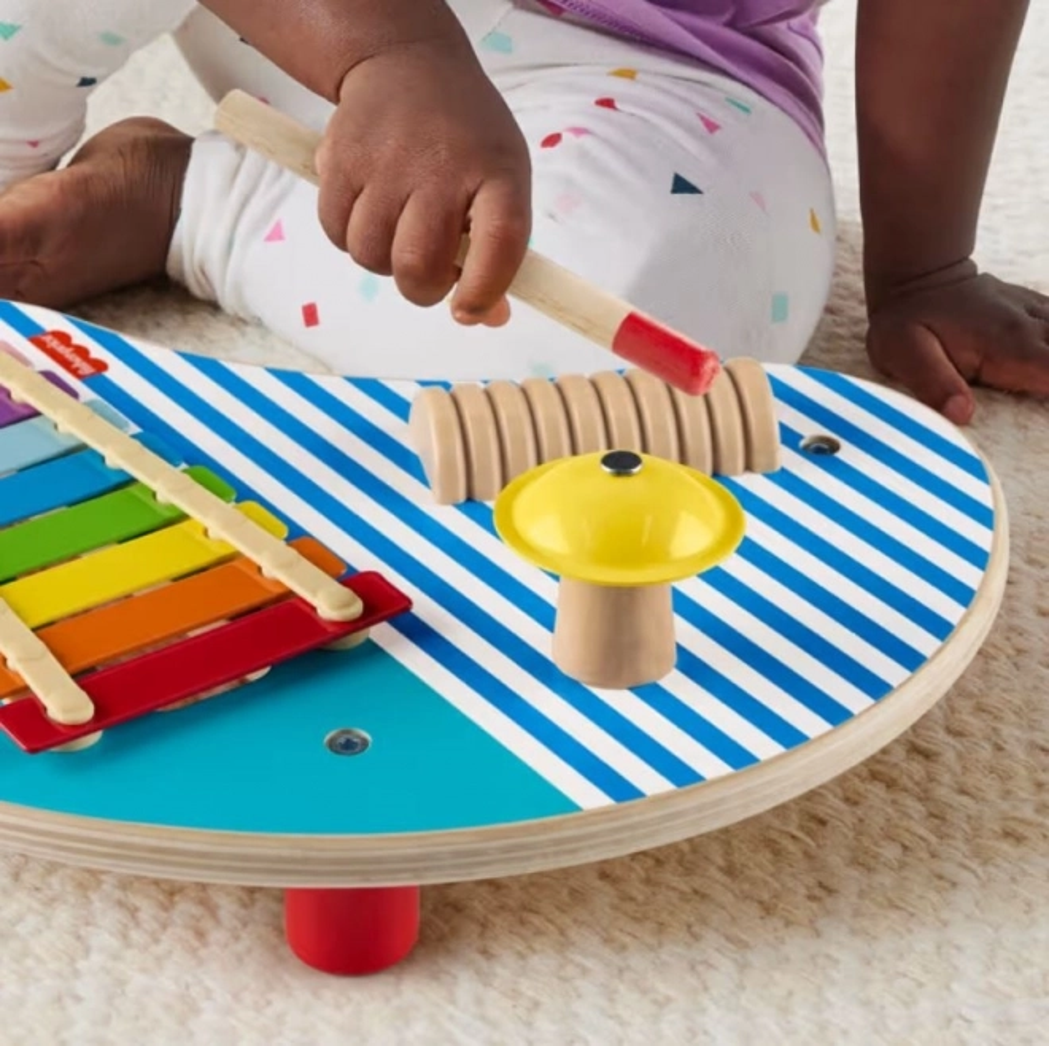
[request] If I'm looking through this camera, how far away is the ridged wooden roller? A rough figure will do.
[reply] 0.87 m.
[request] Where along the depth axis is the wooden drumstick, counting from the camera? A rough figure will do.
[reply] 0.81 m.
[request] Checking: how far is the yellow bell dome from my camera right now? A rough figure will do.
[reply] 0.76 m.
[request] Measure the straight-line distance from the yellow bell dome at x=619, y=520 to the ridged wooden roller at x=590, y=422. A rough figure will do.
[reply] 0.11 m.
